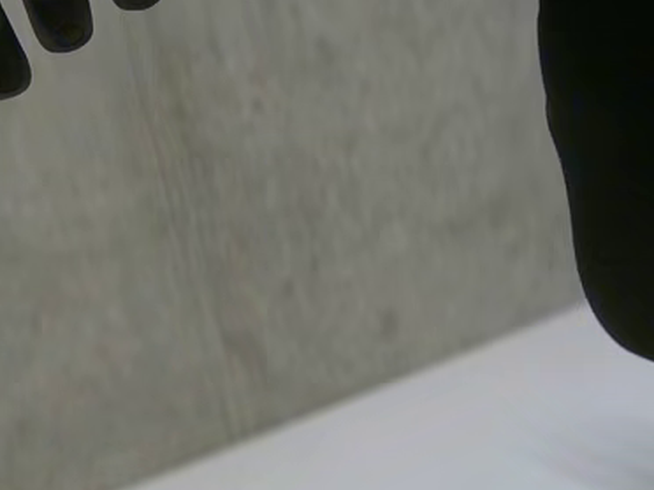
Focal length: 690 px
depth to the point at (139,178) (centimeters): 68.8
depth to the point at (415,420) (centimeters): 72.1
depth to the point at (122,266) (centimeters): 68.5
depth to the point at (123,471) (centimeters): 69.9
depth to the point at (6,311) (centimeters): 63.8
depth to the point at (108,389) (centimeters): 68.7
